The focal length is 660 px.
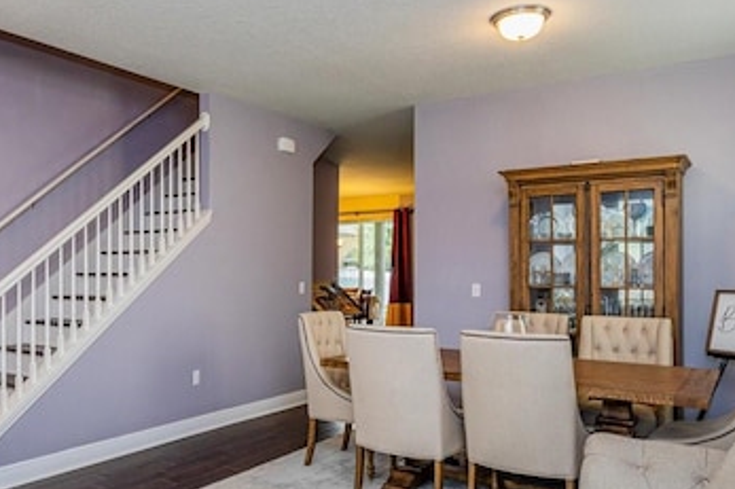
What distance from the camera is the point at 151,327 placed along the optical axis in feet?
15.7

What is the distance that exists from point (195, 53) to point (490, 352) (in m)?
2.86

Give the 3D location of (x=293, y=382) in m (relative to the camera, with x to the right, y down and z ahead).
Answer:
(-0.75, 1.37, 6.46)

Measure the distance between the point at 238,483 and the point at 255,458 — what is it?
600 millimetres

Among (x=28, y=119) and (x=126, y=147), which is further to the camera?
(x=126, y=147)

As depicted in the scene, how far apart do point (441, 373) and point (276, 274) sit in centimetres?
308

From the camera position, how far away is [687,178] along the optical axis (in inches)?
206

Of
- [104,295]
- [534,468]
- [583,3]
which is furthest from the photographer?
[104,295]

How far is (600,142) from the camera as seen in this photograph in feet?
18.0

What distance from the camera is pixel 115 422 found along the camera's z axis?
4.41 metres

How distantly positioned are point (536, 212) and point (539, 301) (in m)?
0.67

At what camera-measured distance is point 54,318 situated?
4.93 metres

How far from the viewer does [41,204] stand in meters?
5.21

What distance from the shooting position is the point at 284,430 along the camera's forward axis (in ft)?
17.6

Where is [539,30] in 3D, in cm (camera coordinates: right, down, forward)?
(98, -127, 425)

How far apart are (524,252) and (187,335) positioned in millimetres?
2692

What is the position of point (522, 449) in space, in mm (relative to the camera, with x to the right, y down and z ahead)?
(716, 990, 3304)

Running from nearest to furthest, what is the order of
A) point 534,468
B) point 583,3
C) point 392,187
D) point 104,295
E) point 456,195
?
point 534,468 → point 583,3 → point 104,295 → point 456,195 → point 392,187

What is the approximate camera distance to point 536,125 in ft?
18.8

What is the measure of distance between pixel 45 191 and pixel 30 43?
117 centimetres

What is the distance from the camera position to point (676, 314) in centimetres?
480

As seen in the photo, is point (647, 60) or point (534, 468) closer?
point (534, 468)
